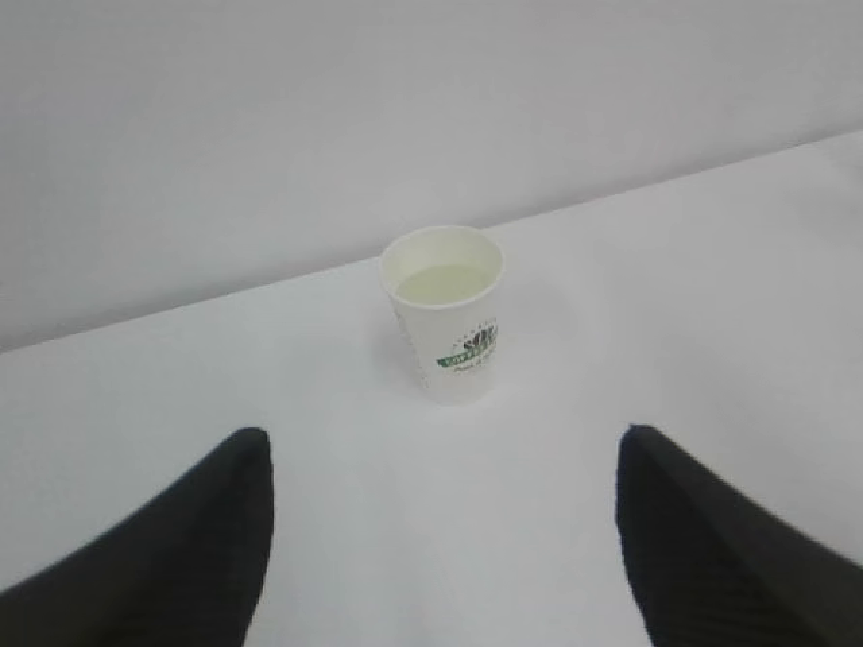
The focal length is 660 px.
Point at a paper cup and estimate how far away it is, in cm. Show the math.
Location: (441, 272)
Edge pixels: (442, 227), (442, 402)
Size in pixels = 402 - 227 = 175 px
Actual size ≈ 12.8 cm
Depth = focal length * actual size / size in pixels = 660 * 12.8 / 175 = 48.3 cm
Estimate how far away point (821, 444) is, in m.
0.431
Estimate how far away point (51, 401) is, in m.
0.551
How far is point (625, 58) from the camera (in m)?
0.601
